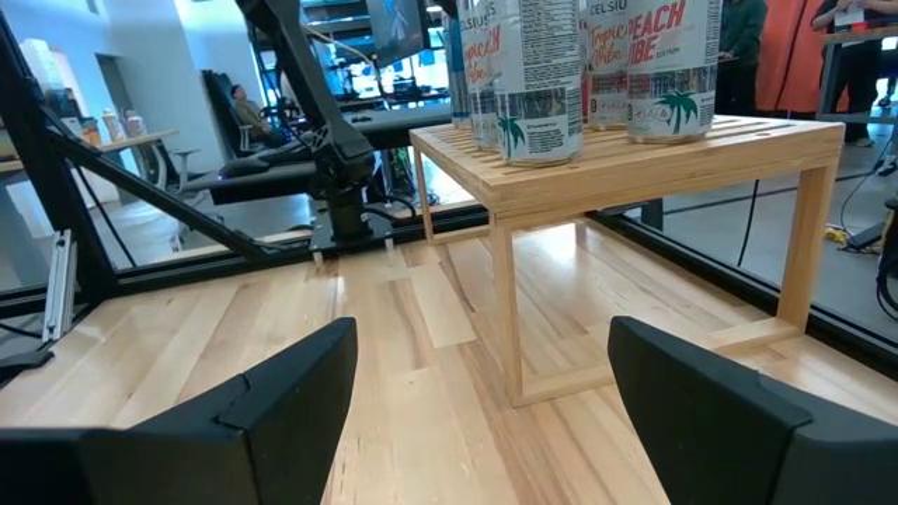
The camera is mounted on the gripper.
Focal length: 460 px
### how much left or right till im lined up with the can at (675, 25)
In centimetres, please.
13.5 centimeters to the right

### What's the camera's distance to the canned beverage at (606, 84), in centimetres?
approx. 38.6 centimeters

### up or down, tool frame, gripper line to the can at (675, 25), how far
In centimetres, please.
9.1 centimeters up

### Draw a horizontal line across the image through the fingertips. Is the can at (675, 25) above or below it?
above

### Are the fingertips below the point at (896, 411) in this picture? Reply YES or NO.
NO

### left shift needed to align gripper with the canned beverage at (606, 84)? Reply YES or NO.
NO

